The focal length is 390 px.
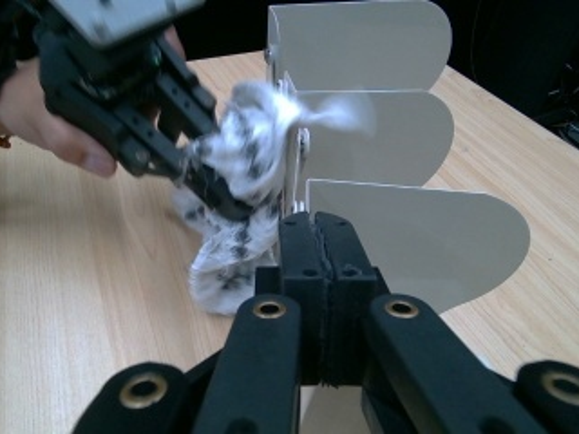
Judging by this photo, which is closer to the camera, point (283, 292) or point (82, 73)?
point (283, 292)

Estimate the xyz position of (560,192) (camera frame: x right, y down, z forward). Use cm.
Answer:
(27.1, -2.5, 39.8)

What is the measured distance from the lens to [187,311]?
0.28m

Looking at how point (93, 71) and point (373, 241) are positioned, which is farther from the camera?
point (93, 71)

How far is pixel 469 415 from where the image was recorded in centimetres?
4.8

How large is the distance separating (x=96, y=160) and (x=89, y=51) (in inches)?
2.23

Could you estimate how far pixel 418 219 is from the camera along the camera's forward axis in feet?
0.47

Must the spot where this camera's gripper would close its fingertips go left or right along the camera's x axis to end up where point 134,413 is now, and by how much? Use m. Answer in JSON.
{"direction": "left", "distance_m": 0.026}

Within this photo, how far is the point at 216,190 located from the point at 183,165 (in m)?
0.02

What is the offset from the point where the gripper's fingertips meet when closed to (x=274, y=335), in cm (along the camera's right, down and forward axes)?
(-0.8, 1.2, -5.0)

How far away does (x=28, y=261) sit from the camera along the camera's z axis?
0.962ft

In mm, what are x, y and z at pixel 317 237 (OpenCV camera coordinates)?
(7, 5, 97)

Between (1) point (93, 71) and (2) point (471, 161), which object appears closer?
(1) point (93, 71)

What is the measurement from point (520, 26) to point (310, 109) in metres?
1.53

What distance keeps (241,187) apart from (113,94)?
3.18 inches

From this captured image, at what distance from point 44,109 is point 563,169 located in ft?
1.57

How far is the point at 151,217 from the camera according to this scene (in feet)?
1.09

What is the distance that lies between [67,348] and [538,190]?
1.423ft

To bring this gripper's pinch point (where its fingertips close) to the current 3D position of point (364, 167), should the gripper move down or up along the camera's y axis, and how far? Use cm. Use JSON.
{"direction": "up", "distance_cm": 3.4}

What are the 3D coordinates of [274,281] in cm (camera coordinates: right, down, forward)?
(-0.3, 1.4, 8.8)

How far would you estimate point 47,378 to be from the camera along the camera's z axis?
236 millimetres

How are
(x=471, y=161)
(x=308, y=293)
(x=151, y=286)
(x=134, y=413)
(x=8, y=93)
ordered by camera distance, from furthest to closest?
(x=471, y=161)
(x=151, y=286)
(x=8, y=93)
(x=308, y=293)
(x=134, y=413)

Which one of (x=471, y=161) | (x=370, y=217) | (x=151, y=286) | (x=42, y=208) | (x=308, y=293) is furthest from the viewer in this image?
(x=471, y=161)

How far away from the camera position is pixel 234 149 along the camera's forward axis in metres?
0.20

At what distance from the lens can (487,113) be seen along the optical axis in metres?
0.50

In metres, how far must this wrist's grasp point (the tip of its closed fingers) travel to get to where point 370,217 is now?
0.04

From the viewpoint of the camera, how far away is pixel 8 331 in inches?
10.02
